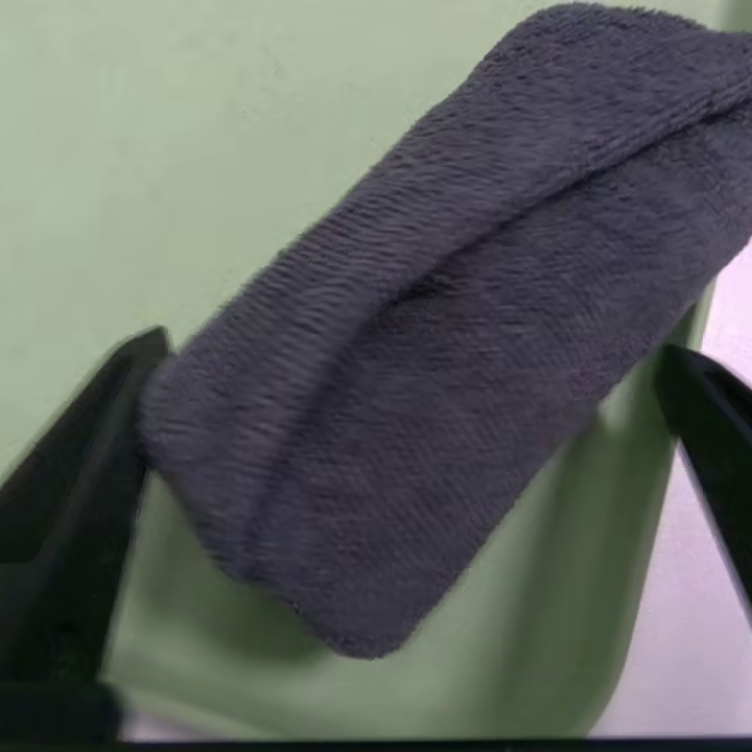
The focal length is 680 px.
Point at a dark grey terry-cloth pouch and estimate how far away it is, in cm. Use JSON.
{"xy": [361, 410], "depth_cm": 8.9}
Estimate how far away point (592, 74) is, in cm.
10.2
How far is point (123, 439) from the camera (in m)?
0.095
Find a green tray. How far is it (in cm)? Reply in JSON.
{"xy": [14, 173], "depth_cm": 14.1}
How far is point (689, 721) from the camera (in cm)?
13.4
